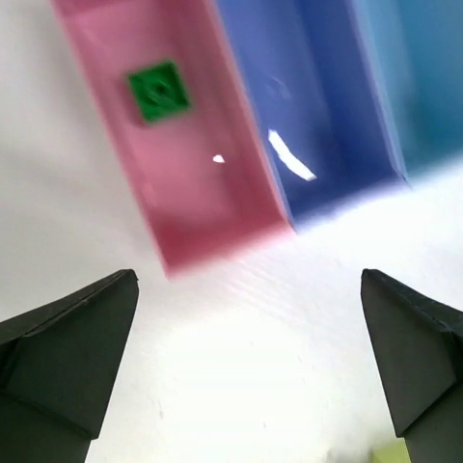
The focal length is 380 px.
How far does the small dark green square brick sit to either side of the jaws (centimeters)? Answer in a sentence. Compared with the fingertips, the small dark green square brick sits off to the side by 5.9 cm left.
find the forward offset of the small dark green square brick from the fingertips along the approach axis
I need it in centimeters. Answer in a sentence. Measured along the approach axis, the fingertips are short of the small dark green square brick by 14.1 cm.
